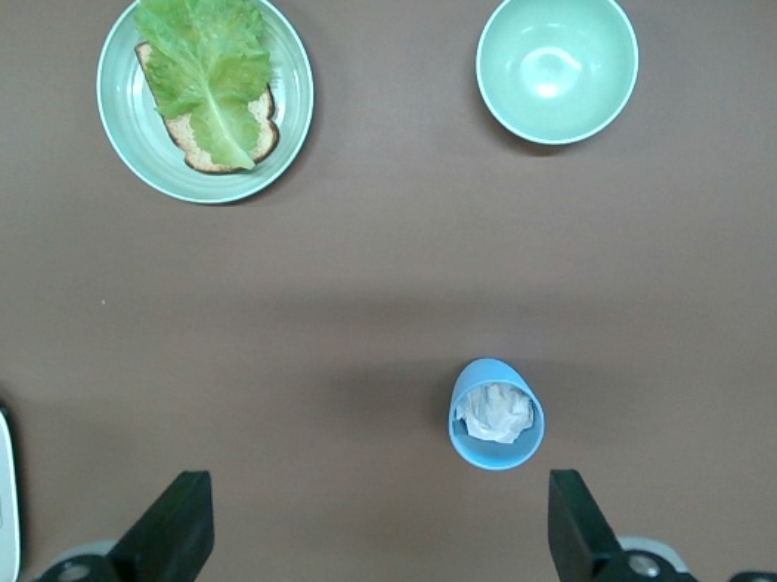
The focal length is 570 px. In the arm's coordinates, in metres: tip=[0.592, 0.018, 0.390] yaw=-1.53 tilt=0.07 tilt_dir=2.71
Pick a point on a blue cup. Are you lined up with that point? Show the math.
Blue cup: at (488, 455)
Going straight down, the gripper lands at: (421, 267)
Error right in the picture ≈ 0.058 m
Error up in the picture ≈ -0.148 m
Picture right, in the arm's axes = (cos(yaw), sin(yaw)) = (cos(-1.53), sin(-1.53)) = (0.041, -0.999)
Picture up, in the arm's axes = (-sin(yaw), cos(yaw)) = (0.999, 0.041)
Move = error right × picture right + error up × picture up = 0.058 × (0.041, -0.999) + (-0.148) × (0.999, 0.041) = (-0.145, -0.064) m
New position = tip + move = (0.592, 0.018) + (-0.145, -0.064) = (0.447, -0.046) m
Distance to move = √((-0.145)² + (-0.064)²) = 0.158 m
Lined up (within 0.02 m)? 0.158 ≥ 0.02, so no
